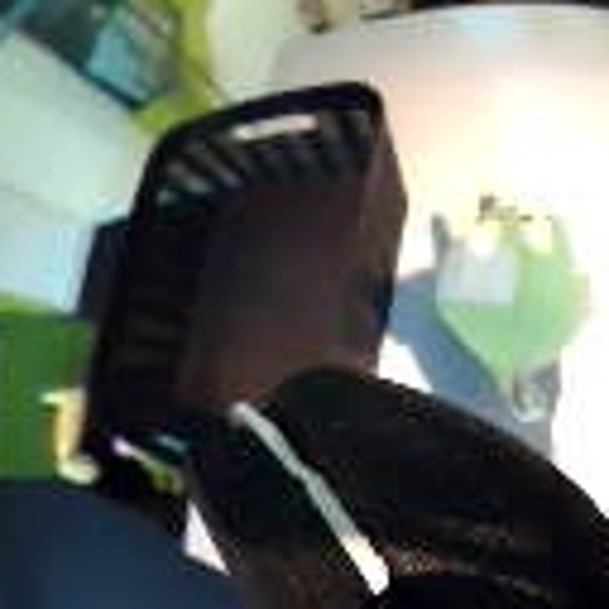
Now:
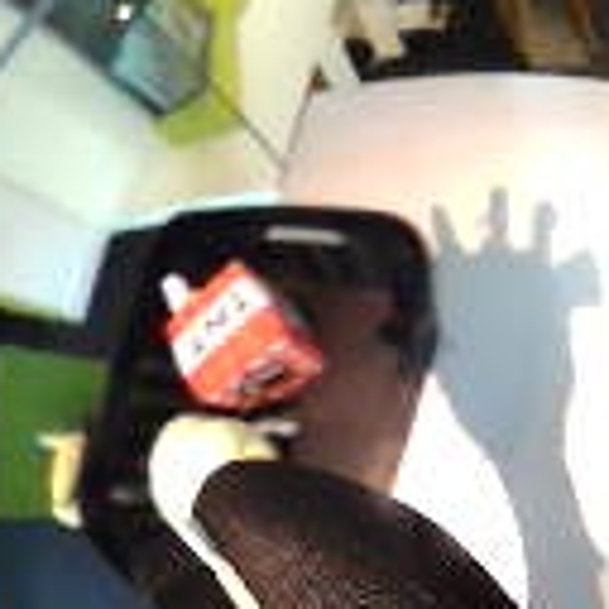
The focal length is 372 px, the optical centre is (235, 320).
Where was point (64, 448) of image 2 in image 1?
[66, 404]
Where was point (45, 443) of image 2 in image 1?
[48, 400]
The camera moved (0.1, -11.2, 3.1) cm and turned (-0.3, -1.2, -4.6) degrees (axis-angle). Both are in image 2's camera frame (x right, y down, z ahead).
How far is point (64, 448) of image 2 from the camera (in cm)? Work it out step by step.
In image 1: (66, 404)
Lens distortion: too large to triangulate
Depth ≈ 71.9 cm
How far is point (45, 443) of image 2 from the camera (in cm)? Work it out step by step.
In image 1: (48, 400)
Lens distortion: too large to triangulate
Depth ≈ 73.7 cm
